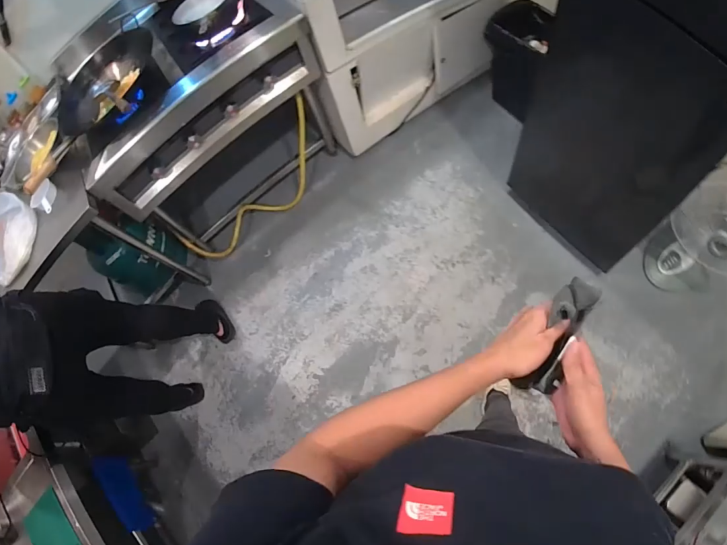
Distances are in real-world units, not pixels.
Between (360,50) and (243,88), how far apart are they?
1.353 ft

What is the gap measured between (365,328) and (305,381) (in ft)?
0.99

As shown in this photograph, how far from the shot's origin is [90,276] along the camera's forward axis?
165.0 centimetres

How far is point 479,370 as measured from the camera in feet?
1.32

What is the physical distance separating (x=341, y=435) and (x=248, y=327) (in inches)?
51.32

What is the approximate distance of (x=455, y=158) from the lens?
1646 millimetres

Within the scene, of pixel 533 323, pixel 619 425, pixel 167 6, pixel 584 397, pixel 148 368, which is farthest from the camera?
pixel 148 368

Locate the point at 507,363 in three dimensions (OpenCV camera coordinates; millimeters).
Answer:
(149, 96, 398)

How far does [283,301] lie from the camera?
1574 mm

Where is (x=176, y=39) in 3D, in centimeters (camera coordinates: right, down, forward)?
(-61.9, -73.9, 104.6)

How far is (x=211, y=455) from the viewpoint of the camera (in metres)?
1.42

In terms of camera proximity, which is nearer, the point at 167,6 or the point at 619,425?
the point at 167,6

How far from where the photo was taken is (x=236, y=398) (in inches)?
58.87

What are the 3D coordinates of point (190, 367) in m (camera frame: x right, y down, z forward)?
(-0.739, 0.397, 1.582)

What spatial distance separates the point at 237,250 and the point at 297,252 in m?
0.29

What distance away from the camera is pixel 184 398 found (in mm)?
1514

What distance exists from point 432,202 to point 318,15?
86.3 centimetres

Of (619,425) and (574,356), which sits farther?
(619,425)

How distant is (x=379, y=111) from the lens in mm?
1558

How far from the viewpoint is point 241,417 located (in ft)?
4.82

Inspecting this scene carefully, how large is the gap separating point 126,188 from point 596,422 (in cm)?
124.2

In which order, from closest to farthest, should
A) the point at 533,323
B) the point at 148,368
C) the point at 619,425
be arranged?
the point at 533,323, the point at 619,425, the point at 148,368

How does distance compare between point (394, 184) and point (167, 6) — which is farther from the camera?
point (394, 184)
